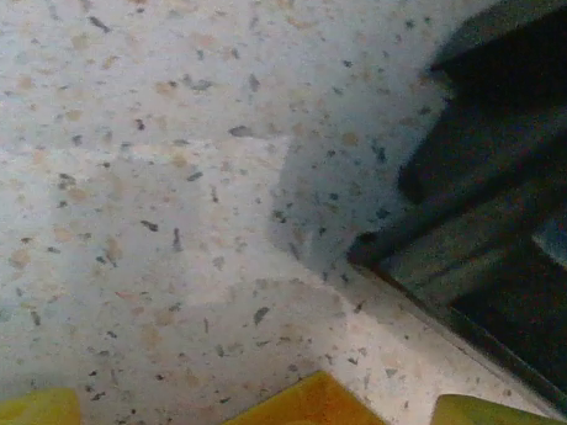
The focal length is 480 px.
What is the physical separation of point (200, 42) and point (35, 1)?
0.032m

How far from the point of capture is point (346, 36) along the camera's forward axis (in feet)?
0.363

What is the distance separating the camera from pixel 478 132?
0.097m

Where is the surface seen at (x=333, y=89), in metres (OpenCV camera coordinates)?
(0.011, -0.027, 0.110)

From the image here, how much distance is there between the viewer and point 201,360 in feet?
0.333

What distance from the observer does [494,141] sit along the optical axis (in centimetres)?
9.0

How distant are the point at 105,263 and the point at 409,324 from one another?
2.84 inches

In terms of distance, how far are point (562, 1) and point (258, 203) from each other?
0.208 ft

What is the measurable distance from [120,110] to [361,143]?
0.053 m

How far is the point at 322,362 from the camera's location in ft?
0.361

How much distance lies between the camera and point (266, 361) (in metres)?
0.106

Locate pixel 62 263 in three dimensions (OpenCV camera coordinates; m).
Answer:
(-0.044, 0.010, 0.093)

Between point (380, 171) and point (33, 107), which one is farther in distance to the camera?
point (380, 171)

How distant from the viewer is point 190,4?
3.93 inches

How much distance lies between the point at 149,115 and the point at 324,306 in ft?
0.186

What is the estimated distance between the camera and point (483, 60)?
0.332 feet

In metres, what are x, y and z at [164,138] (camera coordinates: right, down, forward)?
(-0.025, -0.015, 0.099)

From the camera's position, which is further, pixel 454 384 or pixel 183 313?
pixel 454 384

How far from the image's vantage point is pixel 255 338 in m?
0.105

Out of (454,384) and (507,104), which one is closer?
(507,104)
